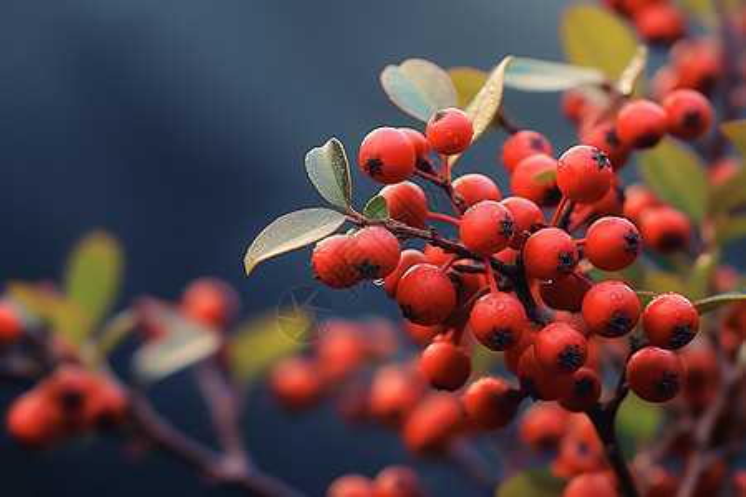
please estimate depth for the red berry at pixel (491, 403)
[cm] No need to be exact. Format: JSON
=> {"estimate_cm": 16}
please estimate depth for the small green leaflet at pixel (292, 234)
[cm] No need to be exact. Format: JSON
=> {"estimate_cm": 14}
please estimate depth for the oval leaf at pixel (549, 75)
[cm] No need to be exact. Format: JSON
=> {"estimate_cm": 17}
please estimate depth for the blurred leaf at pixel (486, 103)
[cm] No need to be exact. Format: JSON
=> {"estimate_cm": 15}
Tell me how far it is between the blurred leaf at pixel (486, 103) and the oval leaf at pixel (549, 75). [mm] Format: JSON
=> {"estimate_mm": 25}
